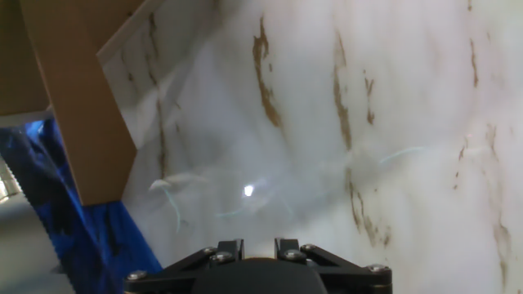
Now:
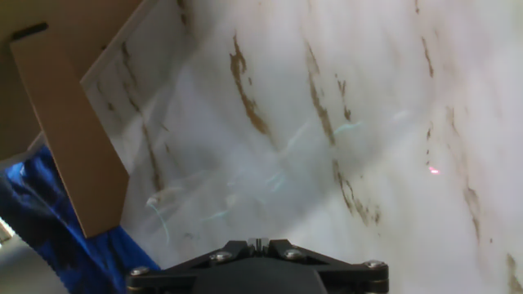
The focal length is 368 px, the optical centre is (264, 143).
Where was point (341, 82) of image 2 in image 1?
[368, 80]
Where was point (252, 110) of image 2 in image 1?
[268, 99]
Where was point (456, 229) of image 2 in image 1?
[477, 269]
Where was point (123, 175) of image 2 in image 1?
[131, 148]
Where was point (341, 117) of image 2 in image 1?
[363, 119]
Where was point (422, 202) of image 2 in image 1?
[441, 232]
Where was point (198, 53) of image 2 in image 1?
[222, 32]
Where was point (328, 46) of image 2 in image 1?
[360, 38]
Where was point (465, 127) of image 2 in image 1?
[507, 152]
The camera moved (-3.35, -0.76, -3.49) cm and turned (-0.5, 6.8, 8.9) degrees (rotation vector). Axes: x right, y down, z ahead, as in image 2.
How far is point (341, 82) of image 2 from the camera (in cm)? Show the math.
In image 1: (368, 80)
Lens distortion: small
With the camera's turn undone = (368, 80) rotated by (0.5, -6.8, -8.9) degrees = (312, 67)
Parallax in x = 312 − 341 = -29 px
Pixels from centre = 312 − 264 = 48 px
Depth = (focal length × move right − pixels from centre × move ahead) ÷ parallax = (368 × (-3.35) − 48 × (-3.49)) ÷ (-29) = (-1232.8 − (-167.52)) ÷ (-29) = -1065.28 ÷ (-29) = 36.7 cm
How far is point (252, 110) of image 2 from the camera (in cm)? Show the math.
In image 1: (268, 99)
Lens distortion: small
With the camera's turn undone = (268, 99) rotated by (0.5, -6.8, -8.9) degrees = (217, 99)
Parallax in x = 217 − 252 = -35 px
Pixels from centre = 217 − 264 = -47 px
Depth = (focal length × move right − pixels from centre × move ahead) ÷ parallax = (368 × (-3.35) − (-47) × (-3.49)) ÷ (-35) = (-1232.8 − 164.03) ÷ (-35) = -1396.83 ÷ (-35) = 39.9 cm
